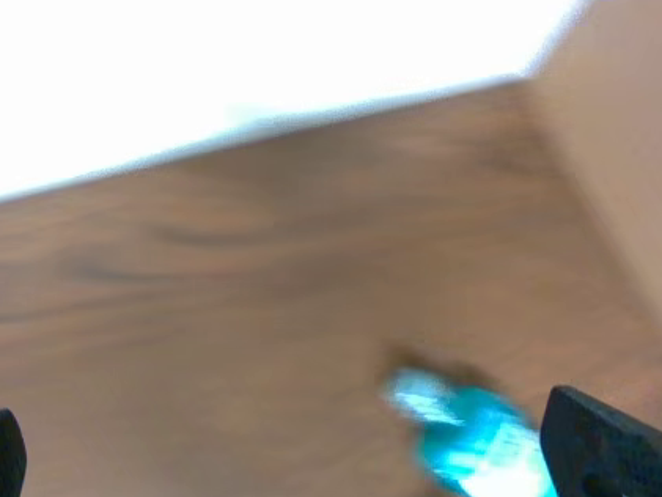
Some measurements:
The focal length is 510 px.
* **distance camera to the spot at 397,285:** 45.7 cm
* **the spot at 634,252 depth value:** 50.2 cm
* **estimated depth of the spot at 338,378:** 41.7 cm
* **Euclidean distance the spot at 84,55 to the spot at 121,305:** 20.3 cm
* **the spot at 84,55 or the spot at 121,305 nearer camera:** The spot at 84,55
